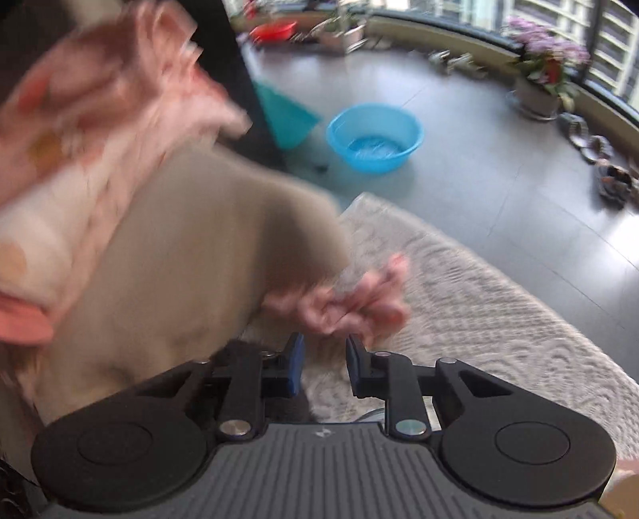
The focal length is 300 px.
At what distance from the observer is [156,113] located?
165mm

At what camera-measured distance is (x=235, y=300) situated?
227 mm

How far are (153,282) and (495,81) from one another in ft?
6.105

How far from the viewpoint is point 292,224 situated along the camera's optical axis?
0.215 m

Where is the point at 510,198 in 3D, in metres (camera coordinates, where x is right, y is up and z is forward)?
(0.673, 0.259, 0.898)

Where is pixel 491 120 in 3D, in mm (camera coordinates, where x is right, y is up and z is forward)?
(780, 692, 1091)

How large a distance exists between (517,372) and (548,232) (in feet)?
2.934

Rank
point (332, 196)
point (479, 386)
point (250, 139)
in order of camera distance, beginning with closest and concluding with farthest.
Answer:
point (479, 386) < point (250, 139) < point (332, 196)

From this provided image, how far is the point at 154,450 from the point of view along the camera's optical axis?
0.044 meters

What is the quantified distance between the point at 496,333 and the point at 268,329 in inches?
8.00

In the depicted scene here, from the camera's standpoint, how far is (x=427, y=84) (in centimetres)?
127.4

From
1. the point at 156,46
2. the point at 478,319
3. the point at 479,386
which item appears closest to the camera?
the point at 479,386

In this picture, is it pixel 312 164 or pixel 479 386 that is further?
pixel 312 164

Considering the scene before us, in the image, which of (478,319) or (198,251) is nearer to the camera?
(198,251)

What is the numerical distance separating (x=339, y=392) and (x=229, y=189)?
0.175m

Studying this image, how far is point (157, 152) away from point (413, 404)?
20.2cm

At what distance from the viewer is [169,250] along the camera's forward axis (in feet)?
0.535

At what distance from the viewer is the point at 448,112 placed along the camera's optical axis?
3.765 ft

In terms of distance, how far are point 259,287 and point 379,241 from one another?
0.403ft

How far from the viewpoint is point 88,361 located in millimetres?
142

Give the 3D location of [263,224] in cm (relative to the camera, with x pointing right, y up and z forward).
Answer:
(-4.2, 3.2, 20.3)

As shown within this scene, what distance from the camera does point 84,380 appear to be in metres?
0.142

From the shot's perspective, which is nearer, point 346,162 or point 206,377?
point 206,377
